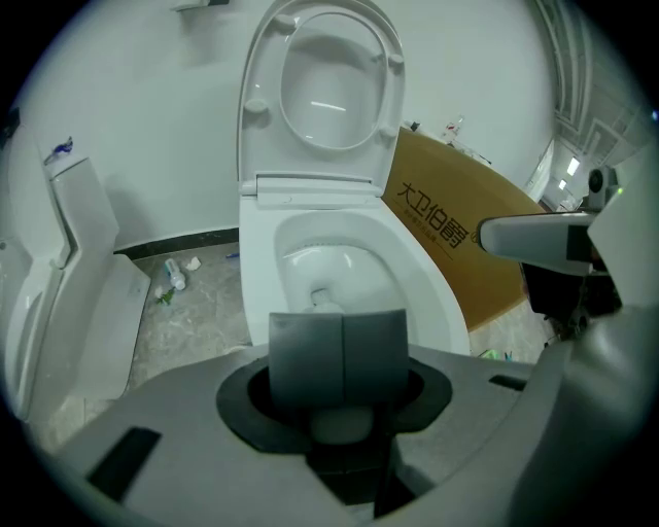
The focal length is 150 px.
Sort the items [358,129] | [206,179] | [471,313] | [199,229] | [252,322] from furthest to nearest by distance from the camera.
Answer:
1. [199,229]
2. [206,179]
3. [471,313]
4. [358,129]
5. [252,322]

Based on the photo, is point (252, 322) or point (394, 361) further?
point (252, 322)

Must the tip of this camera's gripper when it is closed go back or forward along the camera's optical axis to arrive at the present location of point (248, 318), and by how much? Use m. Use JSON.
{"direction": "forward", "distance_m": 0.049}

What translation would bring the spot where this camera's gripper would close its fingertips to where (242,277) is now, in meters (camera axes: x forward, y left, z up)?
(0.080, 0.126, 0.033)

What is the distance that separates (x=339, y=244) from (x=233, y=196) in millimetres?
540

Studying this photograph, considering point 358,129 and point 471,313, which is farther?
point 471,313

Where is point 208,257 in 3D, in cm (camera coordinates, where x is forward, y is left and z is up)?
(67.0, 62.2, 2.2)

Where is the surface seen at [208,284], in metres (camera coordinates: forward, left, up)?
(0.586, 0.547, -0.100)

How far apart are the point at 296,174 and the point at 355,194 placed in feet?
0.514

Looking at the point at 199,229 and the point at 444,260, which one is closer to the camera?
the point at 444,260

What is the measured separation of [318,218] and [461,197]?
45.1cm

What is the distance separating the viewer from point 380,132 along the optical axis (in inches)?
12.10

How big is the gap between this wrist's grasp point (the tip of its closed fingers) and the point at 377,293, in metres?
0.313

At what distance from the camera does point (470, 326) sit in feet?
1.337

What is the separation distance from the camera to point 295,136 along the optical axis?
10.09 inches

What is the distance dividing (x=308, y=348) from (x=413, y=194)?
0.668 m

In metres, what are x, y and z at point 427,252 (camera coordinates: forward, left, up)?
(0.538, -0.369, 0.037)

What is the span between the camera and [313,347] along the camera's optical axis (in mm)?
66

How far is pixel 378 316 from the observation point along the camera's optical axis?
0.233 ft

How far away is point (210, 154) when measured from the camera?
16.80 inches

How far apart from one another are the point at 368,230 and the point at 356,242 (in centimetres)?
5.3

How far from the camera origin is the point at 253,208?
0.286 meters

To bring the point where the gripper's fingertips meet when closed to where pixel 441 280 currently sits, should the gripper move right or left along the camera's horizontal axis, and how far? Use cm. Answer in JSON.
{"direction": "right", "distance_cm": 20.2}

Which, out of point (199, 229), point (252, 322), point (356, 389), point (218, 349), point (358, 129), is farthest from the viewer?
point (199, 229)

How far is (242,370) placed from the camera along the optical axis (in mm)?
65

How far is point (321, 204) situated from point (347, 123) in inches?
8.94

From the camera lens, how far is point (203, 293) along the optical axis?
1.822 ft
